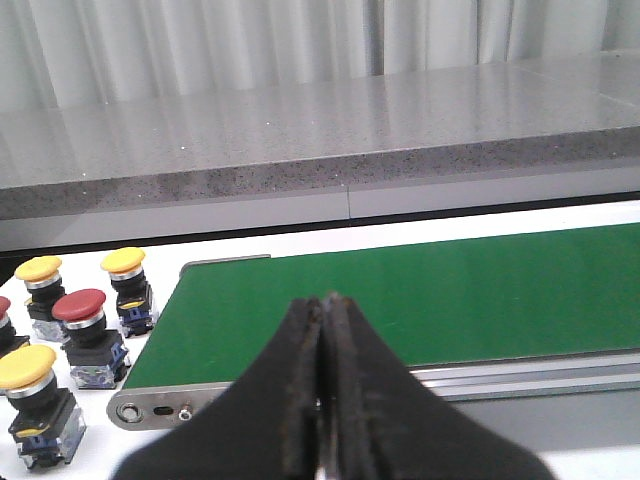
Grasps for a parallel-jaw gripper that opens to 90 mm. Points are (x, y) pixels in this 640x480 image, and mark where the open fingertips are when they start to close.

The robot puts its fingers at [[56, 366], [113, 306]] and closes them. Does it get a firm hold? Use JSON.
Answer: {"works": true}

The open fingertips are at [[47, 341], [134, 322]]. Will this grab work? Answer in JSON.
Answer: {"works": true}

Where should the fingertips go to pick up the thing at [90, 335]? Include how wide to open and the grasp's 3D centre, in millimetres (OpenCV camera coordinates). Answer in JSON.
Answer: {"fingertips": [[48, 348], [128, 318]], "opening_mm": 59, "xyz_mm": [-182, 91, 388]}

